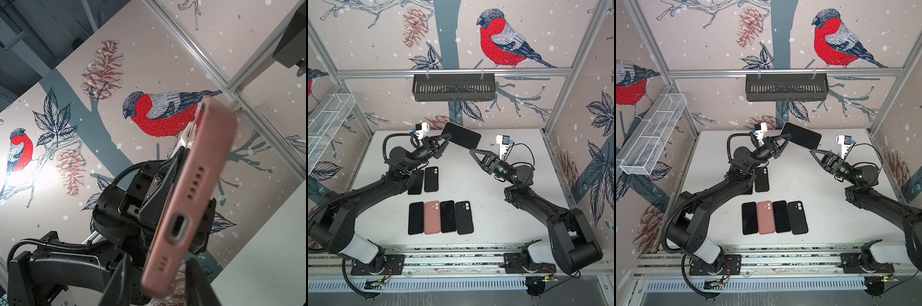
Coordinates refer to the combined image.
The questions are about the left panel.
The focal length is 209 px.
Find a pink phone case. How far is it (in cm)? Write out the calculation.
Position in the image: (196, 175)
Opposite edges: (155, 297), (223, 104)
Apparent size = sqrt((223 - 155)**2 + (297 - 104)**2) = 205 px
Actual size ~ 6.7 cm
Depth = focal length * actual size / apparent size = 209 * 6.7 / 205 = 6.8 cm
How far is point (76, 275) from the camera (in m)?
0.335
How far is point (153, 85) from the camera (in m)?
0.831
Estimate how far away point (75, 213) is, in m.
0.768
